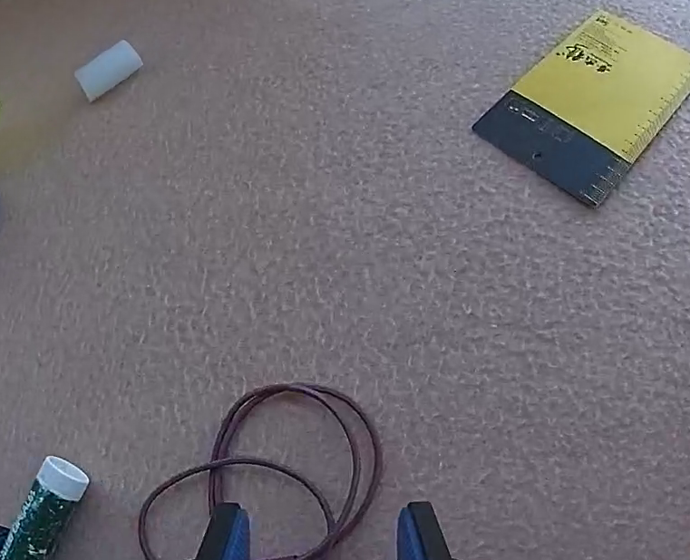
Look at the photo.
Give me the direct distance from pixel (15, 84) to the pink felt desk at (410, 307). Measure in centimetres. Round it.
26 centimetres
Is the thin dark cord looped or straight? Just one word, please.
Looped
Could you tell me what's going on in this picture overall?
A few small items are spread out on a pinkish, textured surface: a thin dark cord, a white cylinder, a green tube with a white end, and a flat yellow and dark rectangular item with ruler-like markings. The two dark tips of a gripper show at the bottom edge, and nothing is held between them.
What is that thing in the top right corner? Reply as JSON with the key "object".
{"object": "flat yellow and dark rectangular item with ruler-like markings along one edge"}
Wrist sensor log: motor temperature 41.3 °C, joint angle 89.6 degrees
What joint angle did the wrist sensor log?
The wrist sensor logged a joint angle of 89.6 degrees.
